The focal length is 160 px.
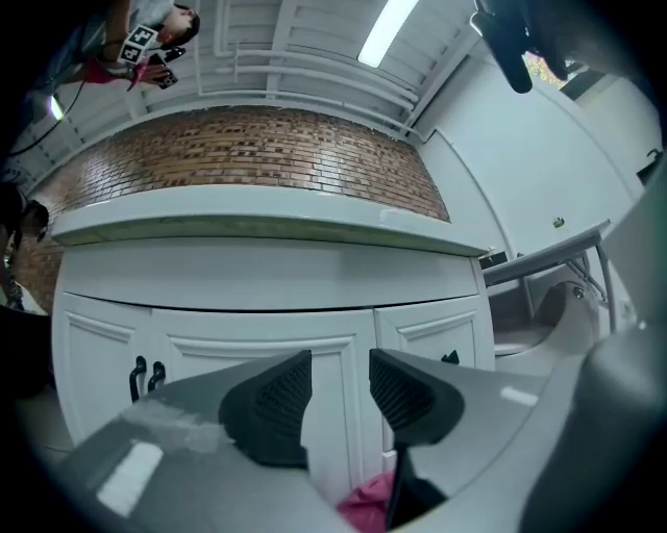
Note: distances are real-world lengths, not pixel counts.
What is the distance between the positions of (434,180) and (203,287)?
6.384 feet

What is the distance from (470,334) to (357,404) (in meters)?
0.266

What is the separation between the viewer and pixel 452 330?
239mm

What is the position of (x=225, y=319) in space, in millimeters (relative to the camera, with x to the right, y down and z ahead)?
(-124, 57, 150)

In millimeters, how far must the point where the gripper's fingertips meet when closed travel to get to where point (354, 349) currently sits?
87

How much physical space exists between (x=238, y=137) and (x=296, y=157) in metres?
0.474

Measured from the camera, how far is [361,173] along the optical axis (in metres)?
1.023

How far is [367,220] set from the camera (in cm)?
19.8

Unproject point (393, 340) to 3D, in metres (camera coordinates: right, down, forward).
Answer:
(0.078, 0.100, 0.198)

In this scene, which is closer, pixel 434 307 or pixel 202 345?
pixel 202 345

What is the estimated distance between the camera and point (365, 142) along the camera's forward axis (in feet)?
3.926

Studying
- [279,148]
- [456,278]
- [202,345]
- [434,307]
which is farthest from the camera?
[279,148]

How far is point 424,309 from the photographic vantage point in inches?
8.85

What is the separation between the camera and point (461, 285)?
27.8cm

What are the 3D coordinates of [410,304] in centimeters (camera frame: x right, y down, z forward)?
(11.3, 5.6, 22.6)

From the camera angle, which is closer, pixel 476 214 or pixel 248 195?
pixel 248 195

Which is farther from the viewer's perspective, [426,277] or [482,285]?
[482,285]

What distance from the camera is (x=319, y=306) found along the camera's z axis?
187 millimetres

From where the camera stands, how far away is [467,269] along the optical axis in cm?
30.3

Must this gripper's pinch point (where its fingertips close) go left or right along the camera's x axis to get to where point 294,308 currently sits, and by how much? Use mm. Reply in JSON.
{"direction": "left", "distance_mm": 58}

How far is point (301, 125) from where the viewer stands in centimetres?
101.8

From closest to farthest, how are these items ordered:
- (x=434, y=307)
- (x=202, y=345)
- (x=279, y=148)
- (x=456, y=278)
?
(x=202, y=345) < (x=434, y=307) < (x=456, y=278) < (x=279, y=148)

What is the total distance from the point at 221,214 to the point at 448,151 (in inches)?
75.21

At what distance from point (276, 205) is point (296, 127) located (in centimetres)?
136.6

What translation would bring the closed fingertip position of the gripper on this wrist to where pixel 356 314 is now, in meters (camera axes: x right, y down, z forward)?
(0.018, 0.007, 0.086)

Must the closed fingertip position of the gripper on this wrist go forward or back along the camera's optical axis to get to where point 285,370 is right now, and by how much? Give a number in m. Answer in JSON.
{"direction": "back", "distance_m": 0.040}

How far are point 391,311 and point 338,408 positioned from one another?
144 millimetres
